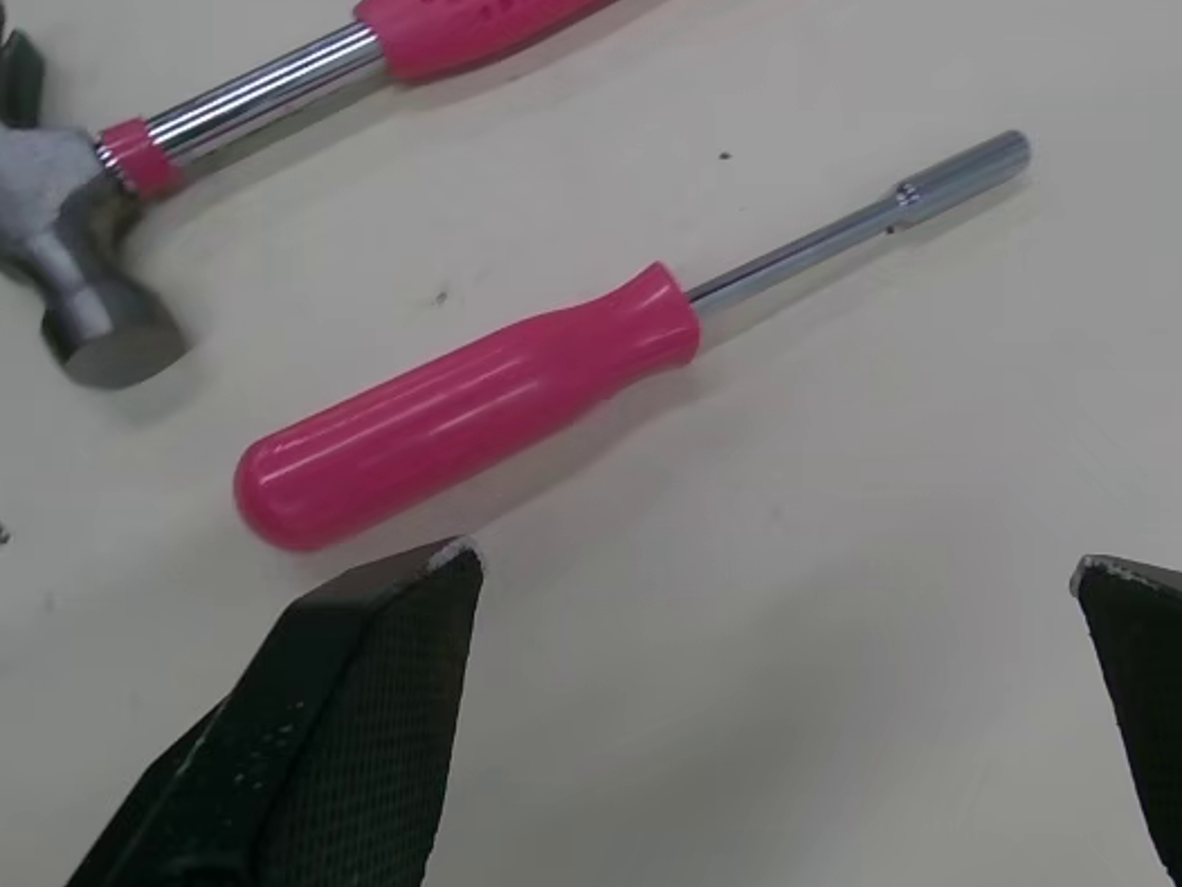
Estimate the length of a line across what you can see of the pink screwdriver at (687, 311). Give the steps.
Physical size ~ 17.4 cm
Endpoints: (244, 515), (1030, 154)
Apparent size = sqrt((1030 - 244)**2 + (515 - 154)**2) = 865 px
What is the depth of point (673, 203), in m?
0.182
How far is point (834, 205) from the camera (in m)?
0.188
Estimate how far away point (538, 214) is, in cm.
17.7
